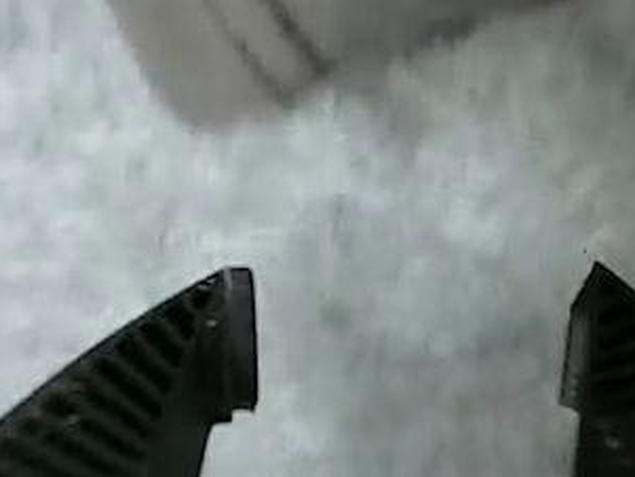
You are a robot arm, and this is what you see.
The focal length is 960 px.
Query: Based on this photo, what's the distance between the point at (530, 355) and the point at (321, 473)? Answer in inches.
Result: approximately 1.8 inches
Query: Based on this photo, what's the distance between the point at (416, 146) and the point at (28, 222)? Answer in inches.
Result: approximately 2.5 inches
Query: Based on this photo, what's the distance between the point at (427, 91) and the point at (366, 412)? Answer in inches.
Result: approximately 2.6 inches
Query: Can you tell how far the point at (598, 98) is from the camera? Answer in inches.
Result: approximately 5.5 inches
